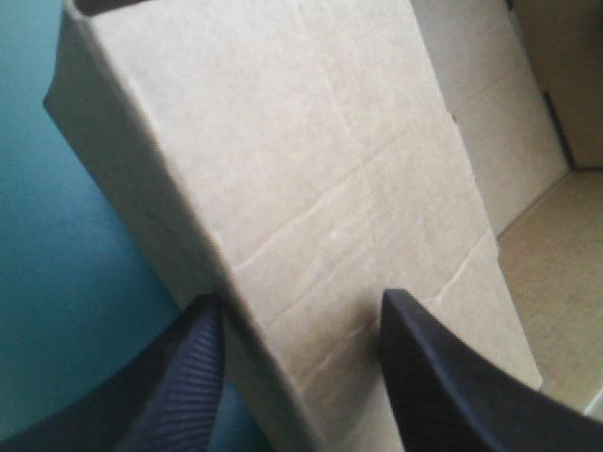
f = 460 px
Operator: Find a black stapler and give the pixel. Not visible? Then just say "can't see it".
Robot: can't see it
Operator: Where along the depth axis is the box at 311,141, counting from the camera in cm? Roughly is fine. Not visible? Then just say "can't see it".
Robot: about 12 centimetres
